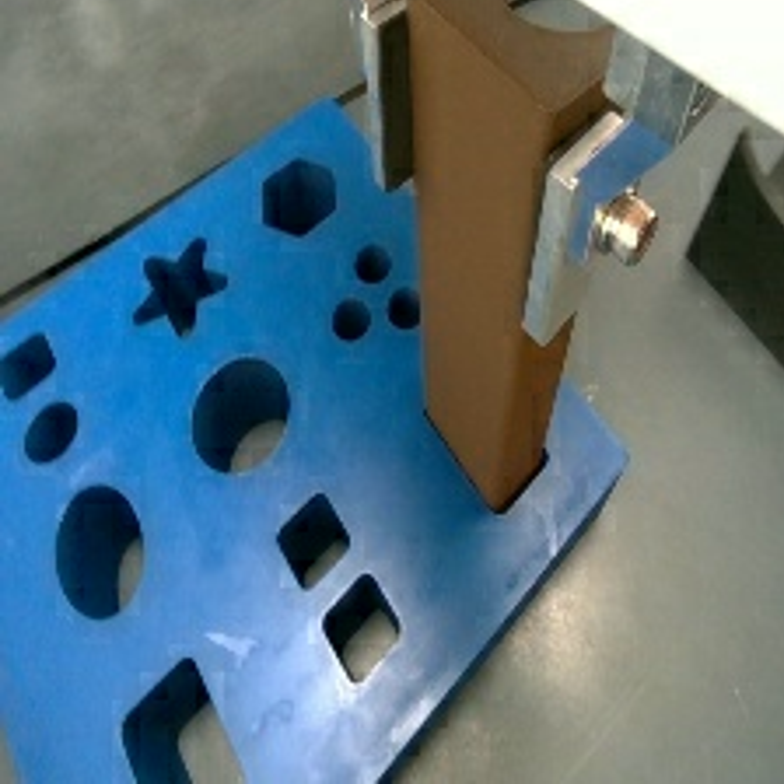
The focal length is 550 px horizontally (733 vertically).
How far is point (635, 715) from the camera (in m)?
0.236
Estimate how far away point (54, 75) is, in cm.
31.9
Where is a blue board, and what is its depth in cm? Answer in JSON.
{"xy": [281, 285], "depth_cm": 26.8}
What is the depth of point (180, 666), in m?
0.202
